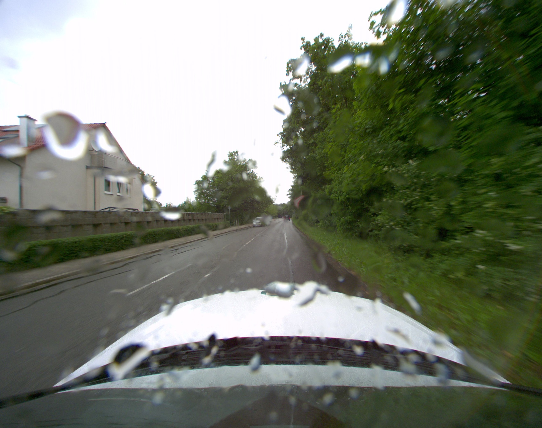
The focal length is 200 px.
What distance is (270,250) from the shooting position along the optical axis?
8.80 m

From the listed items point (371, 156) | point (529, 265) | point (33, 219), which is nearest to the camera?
point (529, 265)

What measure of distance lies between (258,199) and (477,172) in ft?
140

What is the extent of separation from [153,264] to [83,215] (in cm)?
577

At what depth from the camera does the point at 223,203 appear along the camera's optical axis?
1491 inches

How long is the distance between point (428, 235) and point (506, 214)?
222 cm

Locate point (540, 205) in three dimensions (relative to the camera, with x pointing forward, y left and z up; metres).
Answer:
(2.39, -3.14, 0.09)

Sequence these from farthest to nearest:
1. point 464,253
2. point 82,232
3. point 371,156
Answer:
point 82,232
point 371,156
point 464,253

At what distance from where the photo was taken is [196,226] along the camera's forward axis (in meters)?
18.7

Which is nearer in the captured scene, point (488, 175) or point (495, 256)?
point (495, 256)

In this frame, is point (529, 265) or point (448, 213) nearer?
point (529, 265)

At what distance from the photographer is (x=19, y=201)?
1210 cm

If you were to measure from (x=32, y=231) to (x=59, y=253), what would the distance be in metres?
1.34

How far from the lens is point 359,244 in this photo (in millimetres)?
6659

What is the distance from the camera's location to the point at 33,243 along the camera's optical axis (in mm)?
7010

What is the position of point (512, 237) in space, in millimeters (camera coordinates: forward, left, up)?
(2596, -3046, -306)

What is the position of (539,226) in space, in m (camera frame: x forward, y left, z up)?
(2.25, -2.93, -0.15)

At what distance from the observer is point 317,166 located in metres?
13.0

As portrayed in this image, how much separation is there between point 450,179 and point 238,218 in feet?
115

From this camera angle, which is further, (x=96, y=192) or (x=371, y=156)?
(x=96, y=192)

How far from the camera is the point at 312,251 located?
8.25 meters

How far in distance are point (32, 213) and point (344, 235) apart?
40.7 feet

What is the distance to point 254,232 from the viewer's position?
1894cm
